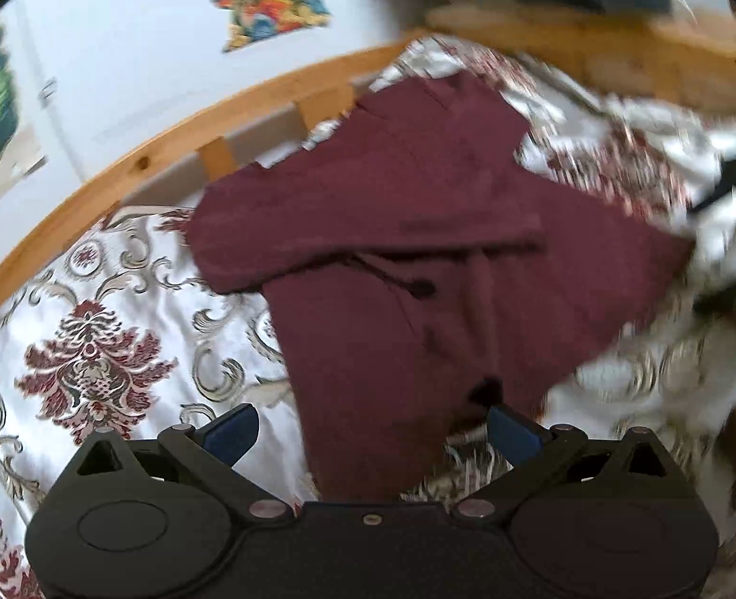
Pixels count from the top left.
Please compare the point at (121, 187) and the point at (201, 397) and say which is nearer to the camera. The point at (201, 397).
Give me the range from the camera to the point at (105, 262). About 360 millimetres.
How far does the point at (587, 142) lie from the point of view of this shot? About 363 millimetres.
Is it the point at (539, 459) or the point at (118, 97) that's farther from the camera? The point at (118, 97).
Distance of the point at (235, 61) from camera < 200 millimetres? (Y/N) N.
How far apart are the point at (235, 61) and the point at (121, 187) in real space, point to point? About 303 millimetres.
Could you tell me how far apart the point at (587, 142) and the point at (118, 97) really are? About 705 millimetres.
